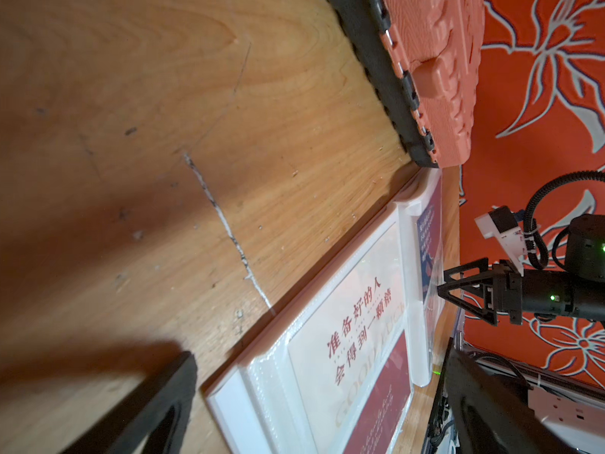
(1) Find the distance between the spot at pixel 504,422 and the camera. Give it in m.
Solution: 0.064
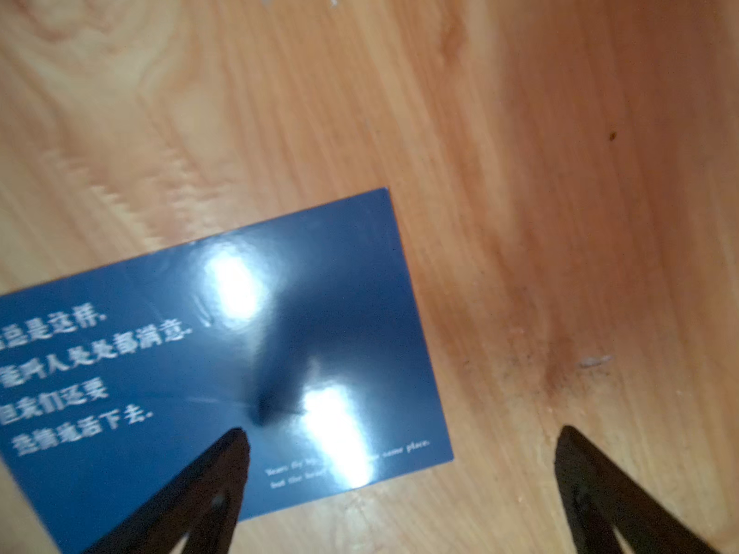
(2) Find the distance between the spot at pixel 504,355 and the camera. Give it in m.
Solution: 0.100
